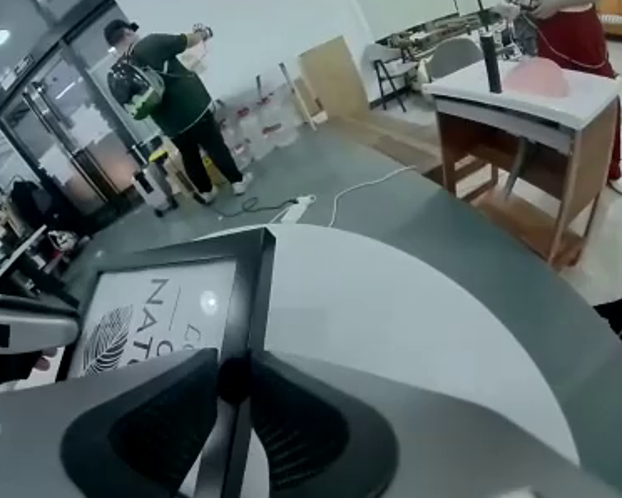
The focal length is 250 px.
Which sits closer to the camera, the surface at [211, 84] or the surface at [373, 114], in this frame?
Answer:
surface at [211, 84]
Please estimate how far the surface at [373, 114] lies from the surface at [101, 10]. Give it in m. Just the number.
Answer:
3.53
Determine whether the surface at [213, 221] or the surface at [131, 201] is closer to the camera.
Answer:
surface at [213, 221]
Given the surface at [290, 10] and the surface at [469, 166], return the one closer to the camera.
Answer:
surface at [469, 166]
What's the depth to the surface at [101, 10]? Give it in m. Just the number.
Answer:
1.51
From the surface at [211, 84], how far is the surface at [213, 221]? Give it in m. Just the number.
Answer:
1.71
